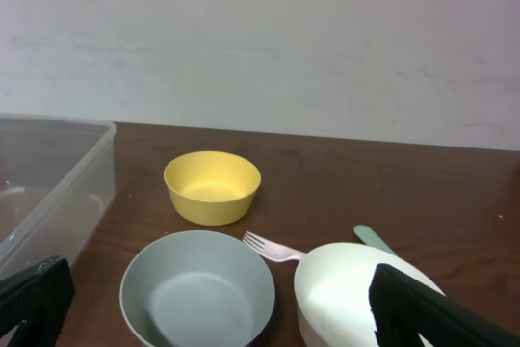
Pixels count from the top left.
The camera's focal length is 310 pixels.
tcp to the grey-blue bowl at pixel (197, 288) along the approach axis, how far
149 millimeters forward.

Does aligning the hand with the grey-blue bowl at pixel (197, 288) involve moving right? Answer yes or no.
no

